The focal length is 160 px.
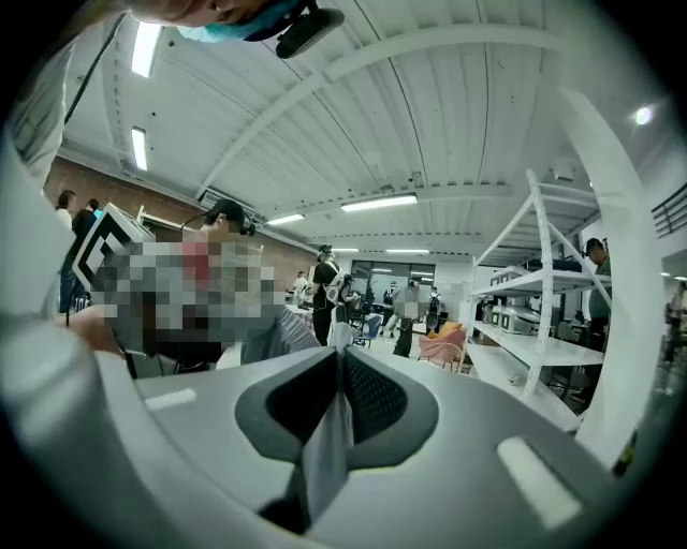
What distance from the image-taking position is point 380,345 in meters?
3.568

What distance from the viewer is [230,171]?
2292 mm

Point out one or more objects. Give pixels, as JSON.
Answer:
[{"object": "pants", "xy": [281, 335]}]

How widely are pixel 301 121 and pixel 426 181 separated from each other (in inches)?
72.09

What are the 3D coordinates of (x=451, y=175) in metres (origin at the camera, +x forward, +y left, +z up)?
(1.768, -1.443, 1.244)

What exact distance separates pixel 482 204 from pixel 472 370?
279.6 cm

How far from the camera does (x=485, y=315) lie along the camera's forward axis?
5.516ft

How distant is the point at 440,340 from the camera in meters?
2.197

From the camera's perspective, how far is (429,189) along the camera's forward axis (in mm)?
2114

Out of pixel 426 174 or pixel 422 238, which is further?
pixel 422 238

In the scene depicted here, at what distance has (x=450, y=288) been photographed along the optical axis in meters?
4.555

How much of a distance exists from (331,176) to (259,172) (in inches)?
49.63

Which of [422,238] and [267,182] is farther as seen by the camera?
[422,238]

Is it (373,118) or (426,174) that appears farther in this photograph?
(426,174)

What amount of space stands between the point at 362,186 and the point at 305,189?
107.2 cm

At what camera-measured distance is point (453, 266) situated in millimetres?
4557

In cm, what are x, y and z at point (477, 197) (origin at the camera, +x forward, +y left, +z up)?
(176.2, -183.8, 96.8)

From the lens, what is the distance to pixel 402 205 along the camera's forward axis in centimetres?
280.6
